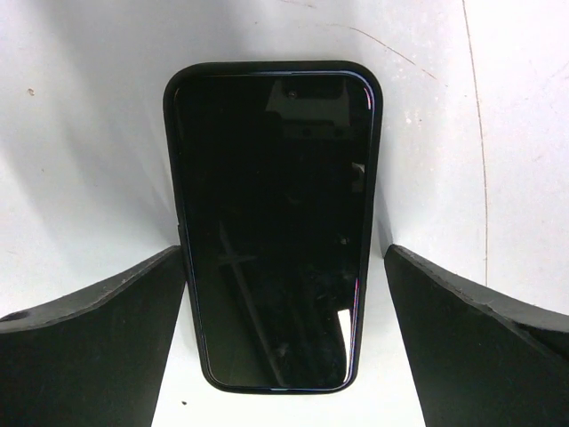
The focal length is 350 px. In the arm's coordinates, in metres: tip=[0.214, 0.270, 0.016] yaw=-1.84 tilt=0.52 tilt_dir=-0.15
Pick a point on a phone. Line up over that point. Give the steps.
Phone: at (276, 222)
Going straight down, the gripper lands at: (283, 249)
Error right in the image ~ -0.002 m
Error up in the image ~ 0.016 m
Image right, in the arm's axes = (cos(yaw), sin(yaw)) = (cos(-1.84), sin(-1.84)) = (-0.266, -0.964)
Image up, in the arm's axes = (-sin(yaw), cos(yaw)) = (0.964, -0.266)
Move = error right * image right + error up * image up = -0.002 * (-0.266, -0.964) + 0.016 * (0.964, -0.266) = (0.016, -0.002) m
New position = tip + move = (0.214, 0.270) + (0.016, -0.002) = (0.230, 0.268) m
Distance to move = sqrt(0.016**2 + (-0.002)**2) = 0.016 m
Lined up to begin with (within 0.02 m)? 0.016 < 0.02, so yes
